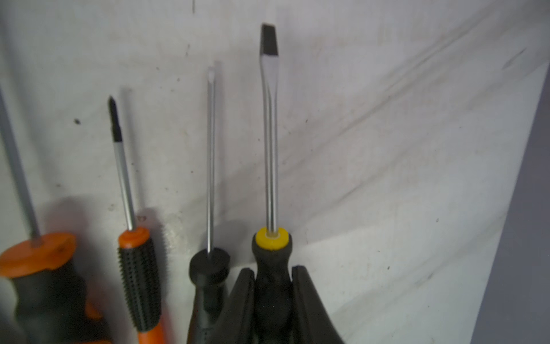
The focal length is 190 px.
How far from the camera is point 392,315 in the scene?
5.77 inches

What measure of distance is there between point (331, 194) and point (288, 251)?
41mm

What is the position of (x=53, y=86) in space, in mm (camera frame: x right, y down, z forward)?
(-76, -27, 67)

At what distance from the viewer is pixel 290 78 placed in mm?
84

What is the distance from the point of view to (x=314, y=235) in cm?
11.0

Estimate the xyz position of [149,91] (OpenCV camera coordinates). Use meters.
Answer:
(-0.047, -0.028, 0.074)

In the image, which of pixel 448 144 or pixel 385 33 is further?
pixel 448 144

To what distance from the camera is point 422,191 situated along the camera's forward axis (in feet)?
0.393

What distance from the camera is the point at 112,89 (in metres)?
0.071

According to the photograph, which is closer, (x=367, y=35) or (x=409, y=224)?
(x=367, y=35)

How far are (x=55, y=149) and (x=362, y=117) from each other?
131 millimetres

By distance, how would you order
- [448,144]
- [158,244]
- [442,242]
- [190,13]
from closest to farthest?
[190,13] → [158,244] → [448,144] → [442,242]

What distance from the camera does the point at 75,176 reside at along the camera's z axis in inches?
2.99

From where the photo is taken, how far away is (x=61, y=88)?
68mm

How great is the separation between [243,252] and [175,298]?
1.65 inches

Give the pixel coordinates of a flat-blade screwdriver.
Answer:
(269, 149)

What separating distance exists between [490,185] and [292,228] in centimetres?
14.4

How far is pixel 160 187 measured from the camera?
84 millimetres
